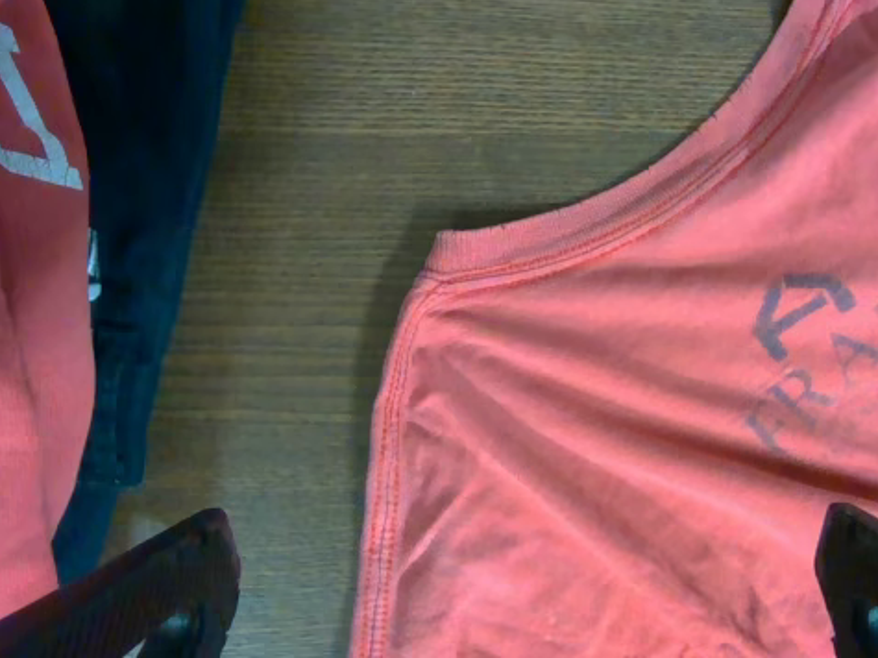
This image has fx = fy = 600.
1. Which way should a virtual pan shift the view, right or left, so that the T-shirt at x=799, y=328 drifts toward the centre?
Right.
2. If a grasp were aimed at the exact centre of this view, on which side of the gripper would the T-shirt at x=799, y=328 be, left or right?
Right.
